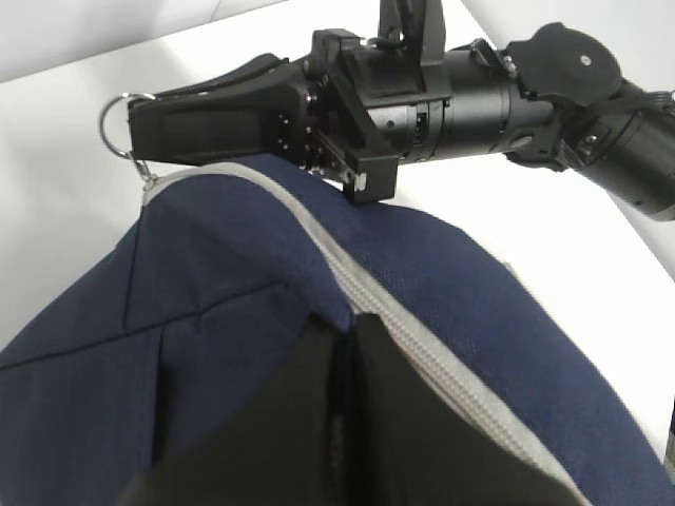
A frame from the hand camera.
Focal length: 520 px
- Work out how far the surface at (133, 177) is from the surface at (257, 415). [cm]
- ~30.0 centimeters.
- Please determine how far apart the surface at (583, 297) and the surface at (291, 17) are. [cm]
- ~42.5 centimeters.
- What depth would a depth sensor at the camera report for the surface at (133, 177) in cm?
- ~34.1 centimeters.
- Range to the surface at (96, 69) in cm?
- ~36.2 centimeters.
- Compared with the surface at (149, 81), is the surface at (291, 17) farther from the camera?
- Yes.
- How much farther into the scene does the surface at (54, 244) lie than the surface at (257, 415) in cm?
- ~22.3 centimeters.
